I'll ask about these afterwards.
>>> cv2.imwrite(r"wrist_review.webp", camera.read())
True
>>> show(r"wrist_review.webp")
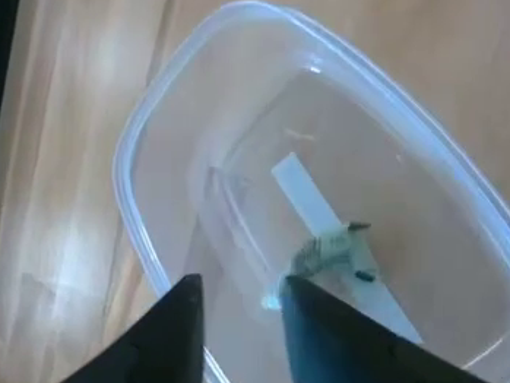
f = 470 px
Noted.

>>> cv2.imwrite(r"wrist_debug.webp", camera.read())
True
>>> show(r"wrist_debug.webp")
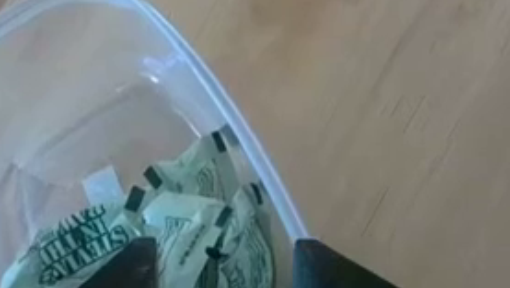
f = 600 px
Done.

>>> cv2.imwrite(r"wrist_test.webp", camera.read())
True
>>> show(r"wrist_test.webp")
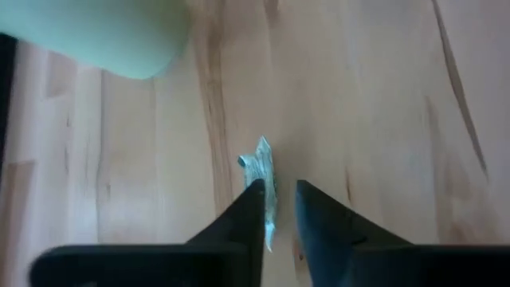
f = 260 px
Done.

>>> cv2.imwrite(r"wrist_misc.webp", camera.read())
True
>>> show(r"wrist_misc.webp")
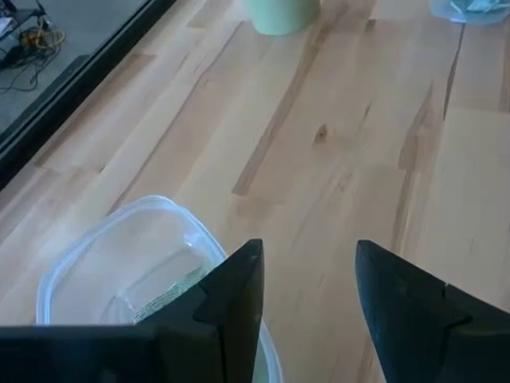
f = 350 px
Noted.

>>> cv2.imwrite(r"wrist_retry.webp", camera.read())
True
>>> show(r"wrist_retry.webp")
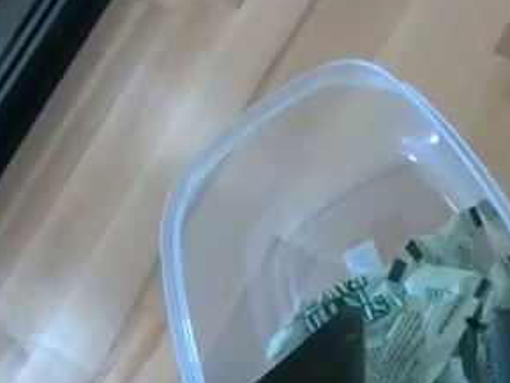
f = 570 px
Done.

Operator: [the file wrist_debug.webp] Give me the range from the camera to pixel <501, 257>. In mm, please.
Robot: 160
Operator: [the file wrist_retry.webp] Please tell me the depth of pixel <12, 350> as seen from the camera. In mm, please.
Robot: 282
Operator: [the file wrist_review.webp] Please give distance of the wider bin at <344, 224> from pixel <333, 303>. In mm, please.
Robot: 85
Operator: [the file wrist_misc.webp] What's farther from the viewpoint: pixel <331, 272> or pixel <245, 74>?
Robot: pixel <245, 74>
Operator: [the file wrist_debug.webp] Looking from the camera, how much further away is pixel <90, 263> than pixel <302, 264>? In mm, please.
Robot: 65
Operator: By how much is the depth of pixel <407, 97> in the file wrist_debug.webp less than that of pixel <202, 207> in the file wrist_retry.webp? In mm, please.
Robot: 66
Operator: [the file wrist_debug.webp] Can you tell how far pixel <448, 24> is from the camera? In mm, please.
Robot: 184
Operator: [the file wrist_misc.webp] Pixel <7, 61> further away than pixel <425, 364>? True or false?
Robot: True.
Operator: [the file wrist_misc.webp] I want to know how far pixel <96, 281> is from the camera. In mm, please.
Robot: 243
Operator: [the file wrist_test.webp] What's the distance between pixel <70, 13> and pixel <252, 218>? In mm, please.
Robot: 127
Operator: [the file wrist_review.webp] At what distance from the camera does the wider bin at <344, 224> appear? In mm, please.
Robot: 174
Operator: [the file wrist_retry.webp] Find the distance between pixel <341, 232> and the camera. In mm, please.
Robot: 201
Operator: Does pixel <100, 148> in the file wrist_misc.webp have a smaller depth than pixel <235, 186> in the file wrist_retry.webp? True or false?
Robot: False.
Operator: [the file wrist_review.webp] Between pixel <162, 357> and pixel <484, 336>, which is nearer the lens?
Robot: pixel <162, 357>
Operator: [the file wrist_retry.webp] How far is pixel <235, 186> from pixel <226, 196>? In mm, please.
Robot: 6
